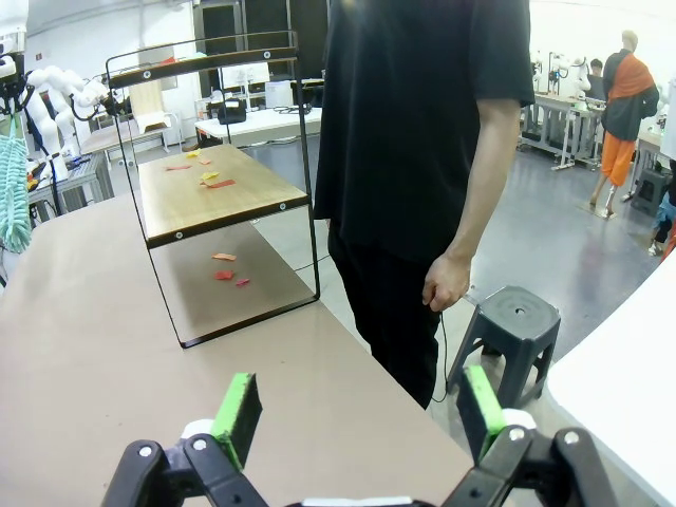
**Which one's nearer, point <446, 480> or point <558, 177>? Tell me briefly.**
Going with point <446, 480>.

**Which one's nearer, point <622, 163> or point <142, 433>? Tell me briefly.**
Going with point <142, 433>.

**Which one's nearer, point <393, 419> or point <473, 52>? Tell me briefly.**
Going with point <393, 419>.

